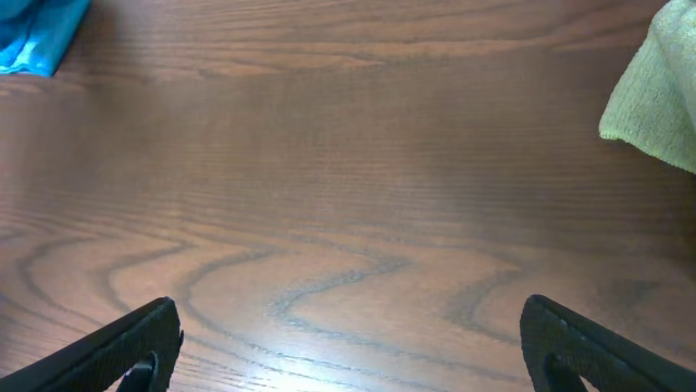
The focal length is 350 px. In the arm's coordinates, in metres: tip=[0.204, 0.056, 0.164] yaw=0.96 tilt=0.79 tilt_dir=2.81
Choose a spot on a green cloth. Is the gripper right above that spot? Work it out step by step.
Green cloth: pixel (648, 118)
Spot straight below the gripper: (411, 318)
Offset right in the picture ≈ 0.169 m
Offset up in the picture ≈ 0.129 m
Picture right, in the arm's axes = (cos(yaw), sin(yaw)) = (cos(0.96), sin(0.96)) = (0.574, 0.819)
Picture up, in the arm's axes = (-sin(yaw), cos(yaw)) = (-0.819, 0.574)
Move = offset right × picture right + offset up × picture up = 0.169 × (0.574, 0.819) + 0.129 × (-0.819, 0.574) = (-0.009, 0.212) m
New position = tip + move = (0.204, 0.056) + (-0.009, 0.212) = (0.195, 0.268) m
Distance to move = √((-0.009)² + 0.212²) = 0.212 m
Lined up (within 0.02 m)? 0.212 ≥ 0.02, so no
